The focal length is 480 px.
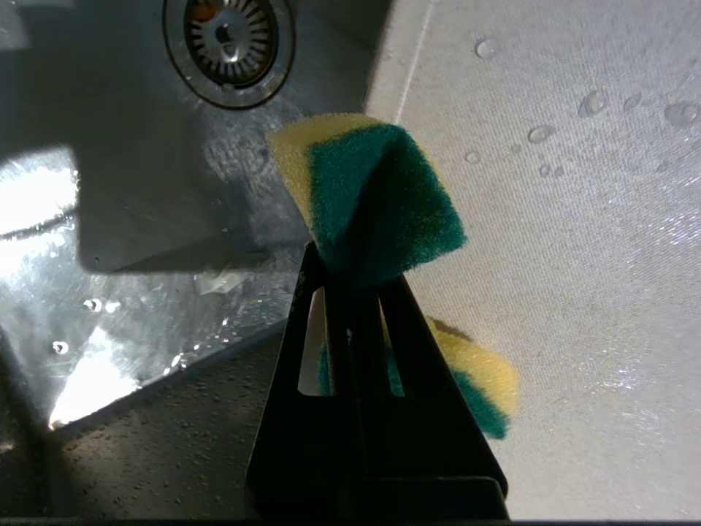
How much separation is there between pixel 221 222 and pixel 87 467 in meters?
0.208

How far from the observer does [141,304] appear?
0.358m

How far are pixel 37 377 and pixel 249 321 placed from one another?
0.555 ft

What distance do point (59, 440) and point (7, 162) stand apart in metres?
0.201

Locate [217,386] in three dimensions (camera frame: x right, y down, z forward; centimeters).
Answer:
(-11.1, 10.2, 38.5)

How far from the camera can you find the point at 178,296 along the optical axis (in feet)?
1.231

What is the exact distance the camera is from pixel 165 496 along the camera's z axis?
12.01 inches

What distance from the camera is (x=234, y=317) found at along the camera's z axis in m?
0.409

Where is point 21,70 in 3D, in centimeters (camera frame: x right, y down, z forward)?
(-21.0, -12.3, 28.5)

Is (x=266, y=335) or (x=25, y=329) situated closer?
(x=25, y=329)

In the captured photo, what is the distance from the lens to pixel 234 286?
405 millimetres

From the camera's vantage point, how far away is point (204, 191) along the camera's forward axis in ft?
1.240

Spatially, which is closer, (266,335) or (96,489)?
(96,489)

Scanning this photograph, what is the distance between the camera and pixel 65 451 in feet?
1.065

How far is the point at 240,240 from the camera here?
1.325 feet

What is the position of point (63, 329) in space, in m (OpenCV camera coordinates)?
(-0.208, 0.048, 0.326)

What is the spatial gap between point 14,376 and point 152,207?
0.505 ft

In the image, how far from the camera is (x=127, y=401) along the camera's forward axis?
361 mm

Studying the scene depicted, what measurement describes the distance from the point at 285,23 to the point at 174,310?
9.97 inches

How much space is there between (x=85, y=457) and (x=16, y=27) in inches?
11.46

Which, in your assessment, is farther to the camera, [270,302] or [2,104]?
[270,302]
